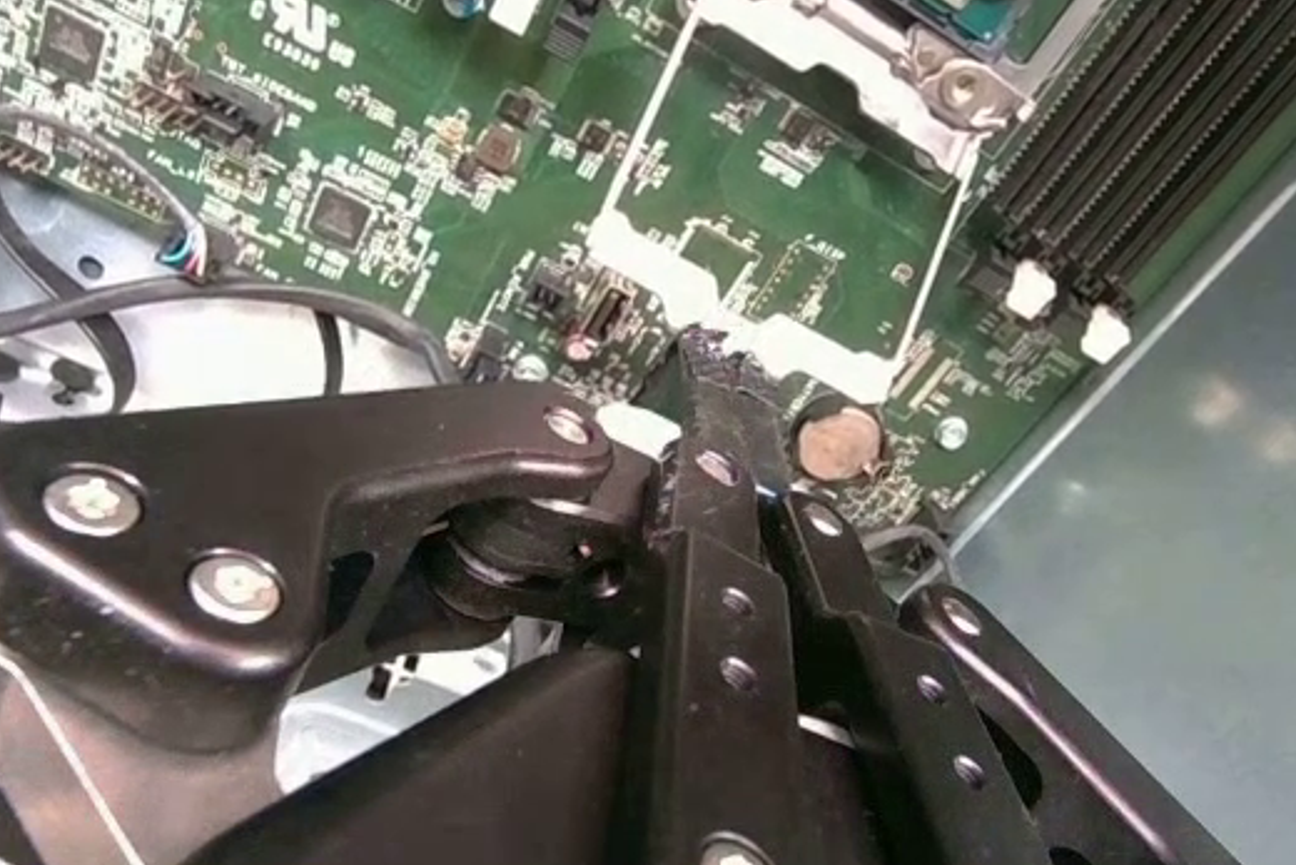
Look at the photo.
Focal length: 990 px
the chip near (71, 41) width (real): 11 millimeters
